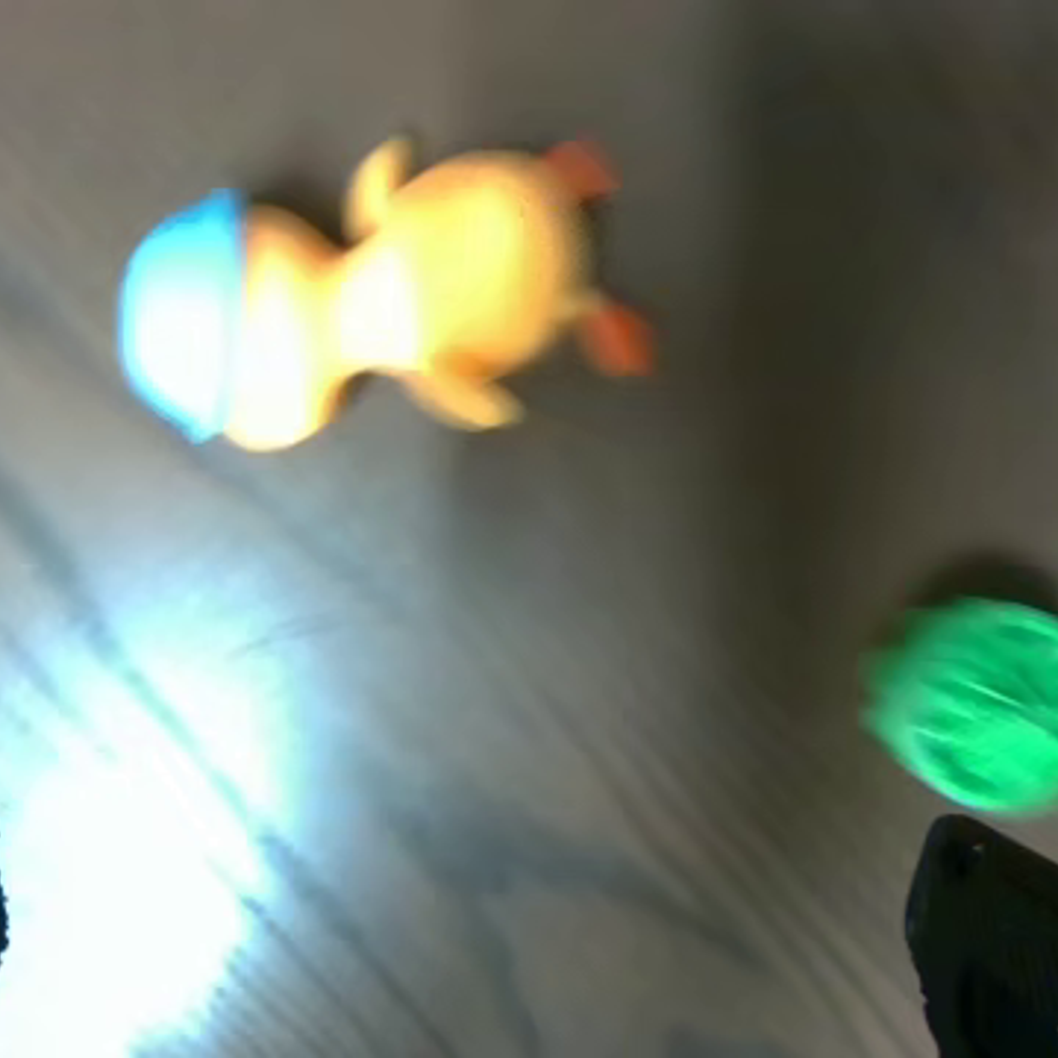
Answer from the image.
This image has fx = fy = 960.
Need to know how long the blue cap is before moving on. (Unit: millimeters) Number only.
48
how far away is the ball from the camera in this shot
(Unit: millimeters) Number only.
235
